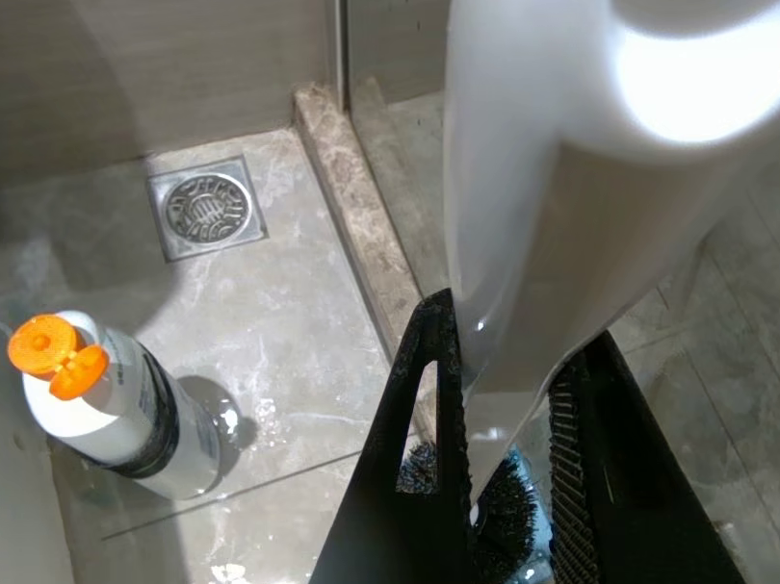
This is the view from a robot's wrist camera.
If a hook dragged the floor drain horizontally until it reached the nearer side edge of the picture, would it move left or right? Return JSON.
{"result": "left"}
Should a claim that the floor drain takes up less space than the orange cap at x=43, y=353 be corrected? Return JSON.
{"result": "yes"}
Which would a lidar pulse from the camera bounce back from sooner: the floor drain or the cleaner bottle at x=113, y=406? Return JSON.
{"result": "the cleaner bottle"}
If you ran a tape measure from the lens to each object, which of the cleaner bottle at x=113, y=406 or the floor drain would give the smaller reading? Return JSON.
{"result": "the cleaner bottle"}
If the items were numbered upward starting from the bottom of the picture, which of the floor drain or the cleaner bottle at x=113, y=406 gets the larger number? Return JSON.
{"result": "the floor drain"}
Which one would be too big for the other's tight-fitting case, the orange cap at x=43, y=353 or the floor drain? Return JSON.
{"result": "the floor drain"}
